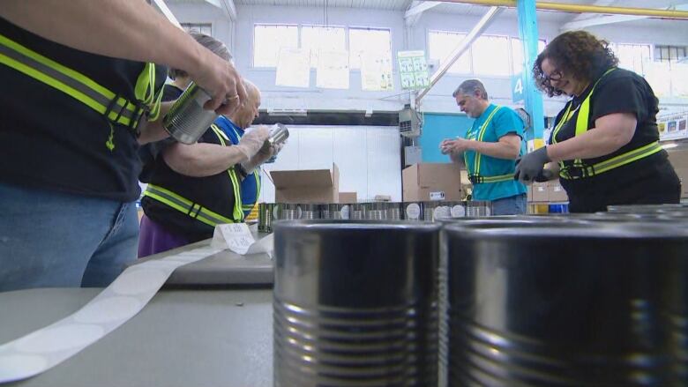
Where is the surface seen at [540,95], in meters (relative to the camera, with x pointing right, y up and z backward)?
(1.45, 0.73, -2.55)

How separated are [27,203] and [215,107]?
332 millimetres

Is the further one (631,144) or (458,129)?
(458,129)

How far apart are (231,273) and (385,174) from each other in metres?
4.90

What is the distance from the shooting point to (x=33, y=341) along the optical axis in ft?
0.99

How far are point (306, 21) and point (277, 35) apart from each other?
512 millimetres

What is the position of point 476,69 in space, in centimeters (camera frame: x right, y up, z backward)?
(225, 211, -584)

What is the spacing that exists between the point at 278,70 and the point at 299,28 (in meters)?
2.60

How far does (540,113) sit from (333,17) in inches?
158

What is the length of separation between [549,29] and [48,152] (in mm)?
7384

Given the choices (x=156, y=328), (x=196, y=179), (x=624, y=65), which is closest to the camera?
(x=156, y=328)

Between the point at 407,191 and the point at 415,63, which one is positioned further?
the point at 415,63

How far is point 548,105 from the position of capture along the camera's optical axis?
18.7 ft

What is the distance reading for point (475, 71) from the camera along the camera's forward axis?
19.2 feet

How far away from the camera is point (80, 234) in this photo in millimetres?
553

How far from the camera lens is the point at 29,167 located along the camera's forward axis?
1.56 feet

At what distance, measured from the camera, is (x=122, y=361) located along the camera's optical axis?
0.28 metres

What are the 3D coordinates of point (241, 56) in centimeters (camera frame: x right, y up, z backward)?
(-160, 213, -535)

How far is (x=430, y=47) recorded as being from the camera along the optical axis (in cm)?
573

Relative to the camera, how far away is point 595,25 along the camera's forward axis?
565 centimetres

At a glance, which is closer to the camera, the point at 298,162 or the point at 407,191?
the point at 407,191

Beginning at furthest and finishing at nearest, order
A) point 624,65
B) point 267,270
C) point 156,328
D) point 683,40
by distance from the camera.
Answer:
point 683,40 > point 624,65 > point 267,270 > point 156,328

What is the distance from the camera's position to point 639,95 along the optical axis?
1.09 m
